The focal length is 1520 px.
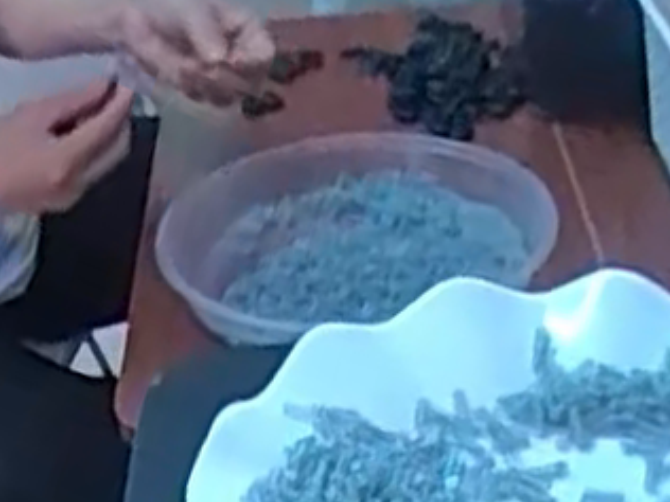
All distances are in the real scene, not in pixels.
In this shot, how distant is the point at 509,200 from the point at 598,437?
54.4 cm

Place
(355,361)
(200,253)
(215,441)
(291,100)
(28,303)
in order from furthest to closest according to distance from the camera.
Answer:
(28,303) → (291,100) → (200,253) → (355,361) → (215,441)

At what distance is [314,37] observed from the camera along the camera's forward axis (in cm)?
127.1

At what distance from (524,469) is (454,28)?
2.910ft

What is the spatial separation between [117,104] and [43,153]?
6.6 centimetres

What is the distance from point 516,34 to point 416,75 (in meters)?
0.100

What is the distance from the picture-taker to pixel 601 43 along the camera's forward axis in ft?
3.684

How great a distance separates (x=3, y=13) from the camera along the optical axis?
4.006ft

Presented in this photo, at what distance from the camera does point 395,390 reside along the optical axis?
1.466 ft

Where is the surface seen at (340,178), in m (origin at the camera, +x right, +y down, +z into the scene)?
(0.003, -0.048, 1.037)

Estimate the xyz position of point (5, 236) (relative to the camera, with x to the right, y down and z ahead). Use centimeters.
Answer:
(-23.8, -1.1, 108.9)

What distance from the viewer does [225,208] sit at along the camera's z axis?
3.358 feet

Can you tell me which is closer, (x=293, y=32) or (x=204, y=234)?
(x=204, y=234)

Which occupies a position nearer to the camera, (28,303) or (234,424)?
(234,424)

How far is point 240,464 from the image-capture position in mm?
406

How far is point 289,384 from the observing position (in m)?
0.438

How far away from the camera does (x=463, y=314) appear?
0.460 metres

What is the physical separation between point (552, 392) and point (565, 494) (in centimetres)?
3.7

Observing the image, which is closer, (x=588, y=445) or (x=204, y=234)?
(x=588, y=445)

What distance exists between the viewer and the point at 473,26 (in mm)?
1261

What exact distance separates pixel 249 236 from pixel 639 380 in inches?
22.49

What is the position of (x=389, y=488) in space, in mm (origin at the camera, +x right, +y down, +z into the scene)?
(14, 63, 398)

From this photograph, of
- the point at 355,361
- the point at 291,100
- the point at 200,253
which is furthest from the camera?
the point at 291,100
